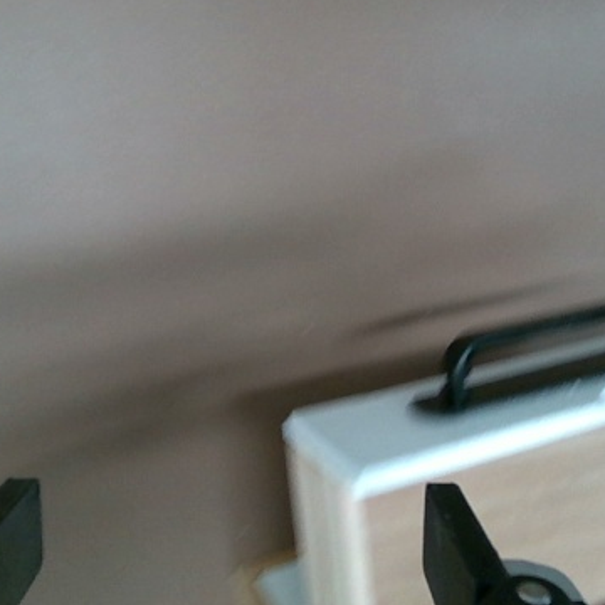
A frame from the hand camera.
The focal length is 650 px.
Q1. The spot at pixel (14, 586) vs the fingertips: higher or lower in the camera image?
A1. In the camera image, the spot at pixel (14, 586) appears lower than the fingertips.

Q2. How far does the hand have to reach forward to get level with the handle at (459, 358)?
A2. 17.6 centimetres in the pointing direction.

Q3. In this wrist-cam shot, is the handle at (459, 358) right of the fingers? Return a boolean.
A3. true

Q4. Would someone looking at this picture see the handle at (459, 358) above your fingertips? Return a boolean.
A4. True.

